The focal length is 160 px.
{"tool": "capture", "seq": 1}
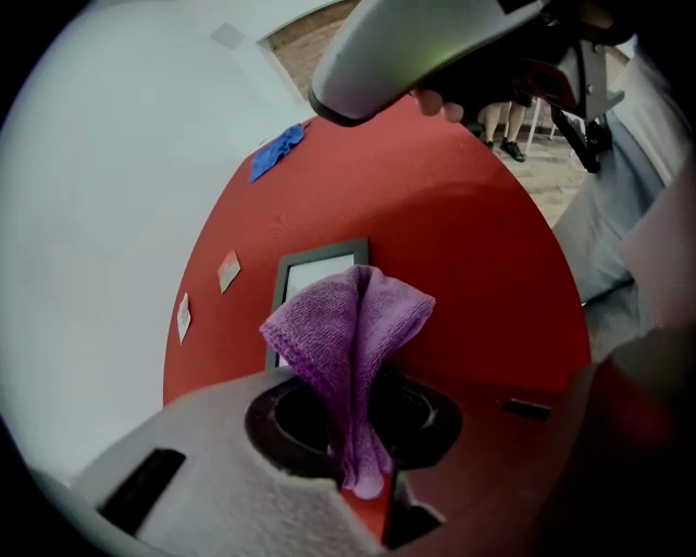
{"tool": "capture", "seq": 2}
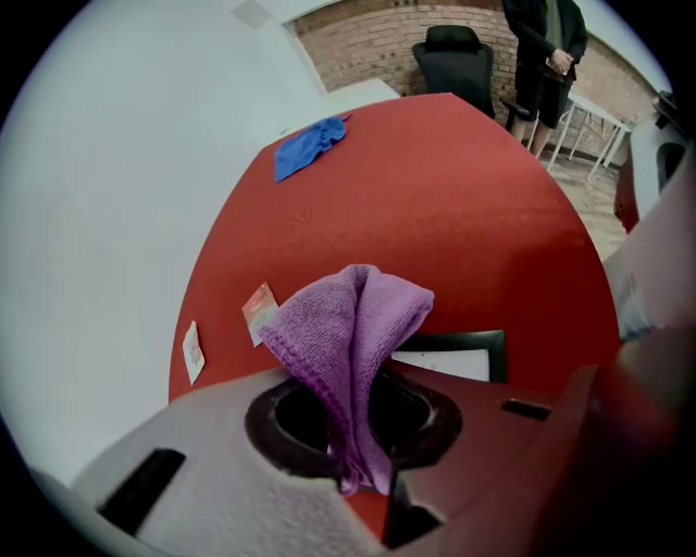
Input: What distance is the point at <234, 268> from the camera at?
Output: From the lens, the point at <234, 268> is about 10.6 inches away.
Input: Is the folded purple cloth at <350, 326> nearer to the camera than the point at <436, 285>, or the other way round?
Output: Weighing the point at <436, 285> against the folded purple cloth at <350, 326> for camera distance, the nearer is the folded purple cloth at <350, 326>.
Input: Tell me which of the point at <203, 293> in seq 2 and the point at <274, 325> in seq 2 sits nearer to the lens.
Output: Weighing the point at <203, 293> in seq 2 against the point at <274, 325> in seq 2 for camera distance, the nearer is the point at <274, 325> in seq 2.
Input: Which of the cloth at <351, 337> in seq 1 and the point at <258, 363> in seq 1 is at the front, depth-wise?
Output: Looking at the cloth at <351, 337> in seq 1 and the point at <258, 363> in seq 1, what sits nearer the lens is the cloth at <351, 337> in seq 1.
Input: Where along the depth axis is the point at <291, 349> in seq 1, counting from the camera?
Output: Relative to the camera, the point at <291, 349> in seq 1 sits at a depth of 2.6 inches.
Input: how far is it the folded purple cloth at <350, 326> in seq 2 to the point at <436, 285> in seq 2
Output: Measured in 3D, the distance from the folded purple cloth at <350, 326> in seq 2 to the point at <436, 285> in seq 2 is 4.0 inches.
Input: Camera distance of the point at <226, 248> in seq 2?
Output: Relative to the camera, the point at <226, 248> in seq 2 sits at a depth of 12.3 inches.
